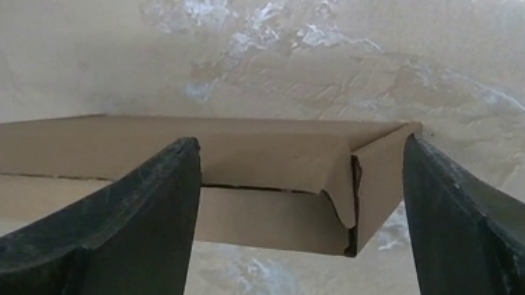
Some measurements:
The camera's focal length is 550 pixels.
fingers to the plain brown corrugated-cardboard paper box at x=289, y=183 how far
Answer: 0.01 meters.
